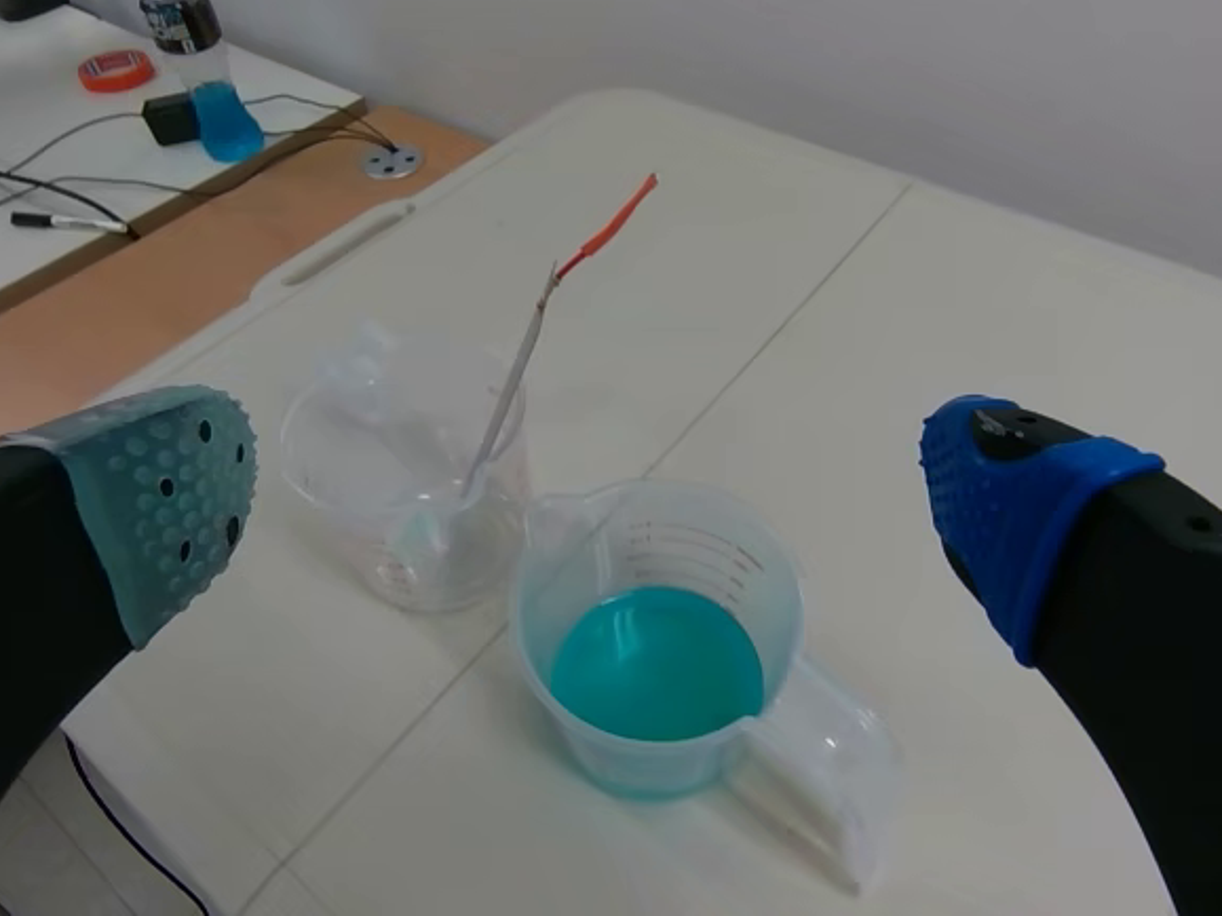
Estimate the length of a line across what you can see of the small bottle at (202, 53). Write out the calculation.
True size ≈ 6.1 cm
Opposite edges: (172, 66), (225, 44)
Size in pixels = √((225 − 172)² + (66 − 44)²) = 57 px
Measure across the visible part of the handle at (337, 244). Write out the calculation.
True size ≈ 12.4 cm
Opposite edges: (252, 299), (407, 200)
Size in pixels = √((407 − 252)² + (299 − 200)²) = 184 px
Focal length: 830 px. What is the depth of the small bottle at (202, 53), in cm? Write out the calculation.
Distance = focal length × true size ÷ size in pixels = 830 × 6.1 ÷ 57 = 88.8 cm
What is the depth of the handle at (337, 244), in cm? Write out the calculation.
Distance = focal length × true size ÷ size in pixels = 830 × 12.4 ÷ 184 = 55.9 cm
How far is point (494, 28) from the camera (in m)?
0.889
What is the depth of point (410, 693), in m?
0.332
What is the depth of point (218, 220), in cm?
90.8
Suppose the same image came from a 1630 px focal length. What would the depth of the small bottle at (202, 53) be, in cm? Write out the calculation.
Distance = focal length × true size ÷ size in pixels = 1630 × 6.1 ÷ 57 = 174.4 cm
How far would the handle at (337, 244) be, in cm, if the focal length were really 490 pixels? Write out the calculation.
Distance = focal length × true size ÷ size in pixels = 490 × 12.4 ÷ 184 = 33.0 cm
